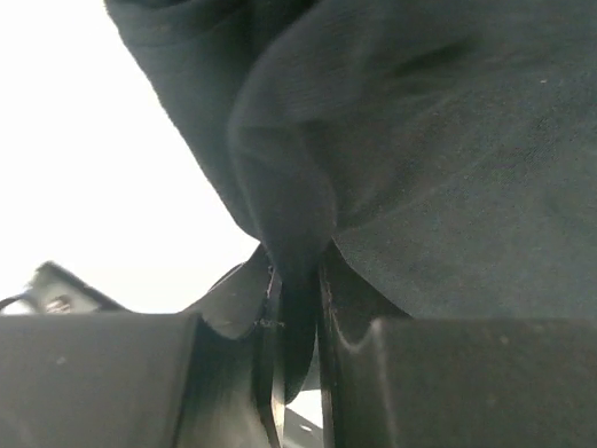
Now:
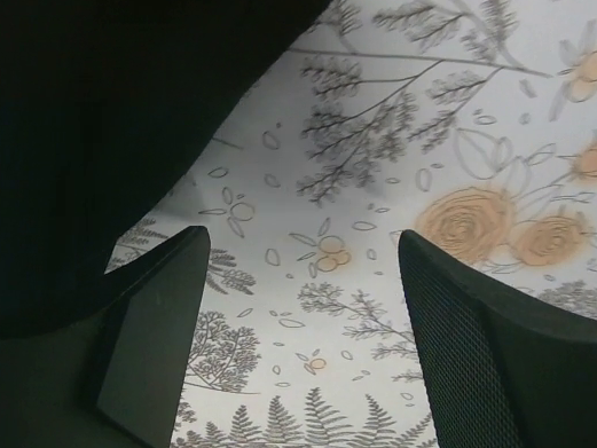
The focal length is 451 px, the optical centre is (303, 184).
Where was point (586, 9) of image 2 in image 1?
out of view
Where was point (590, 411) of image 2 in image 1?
on the gripper
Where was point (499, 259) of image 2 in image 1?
out of view
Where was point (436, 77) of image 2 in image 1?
out of view
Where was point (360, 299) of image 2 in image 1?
out of view
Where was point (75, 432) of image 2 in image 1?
on the gripper
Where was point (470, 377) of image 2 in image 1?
on the gripper
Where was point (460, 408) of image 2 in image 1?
on the gripper
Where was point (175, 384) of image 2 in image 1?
on the gripper
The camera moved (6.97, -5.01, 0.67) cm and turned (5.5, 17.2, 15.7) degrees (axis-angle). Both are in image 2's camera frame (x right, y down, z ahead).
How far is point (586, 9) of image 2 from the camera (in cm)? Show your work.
Same point in image 1: out of view, so can't triangulate
Estimated depth ≈ 13.3 cm
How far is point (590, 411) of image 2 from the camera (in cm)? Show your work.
Same point in image 1: it moves with the camera, so can't triangulate
Estimated depth ≈ 5.4 cm
